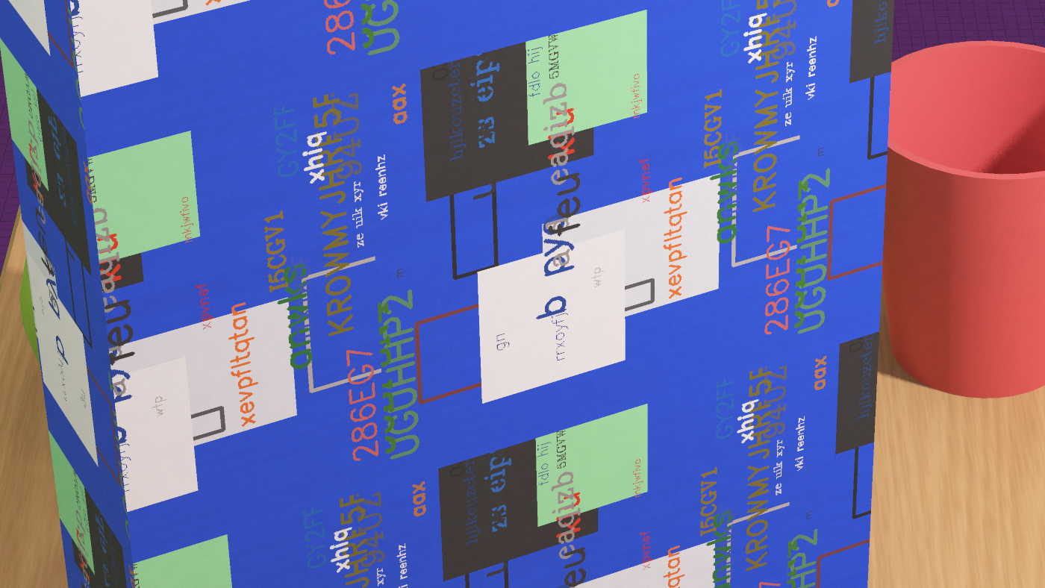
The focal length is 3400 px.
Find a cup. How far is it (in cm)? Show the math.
Location: (967, 220)
Edges: (963, 42), (963, 395)
Size in pixels = 395 - 42 = 353 px
Real size ~ 11.1 cm
Depth = focal length * real size / size in pixels = 3400 * 11.1 / 353 = 106.9 cm
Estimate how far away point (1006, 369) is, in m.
1.056
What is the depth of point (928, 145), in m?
1.078
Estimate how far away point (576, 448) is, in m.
0.787
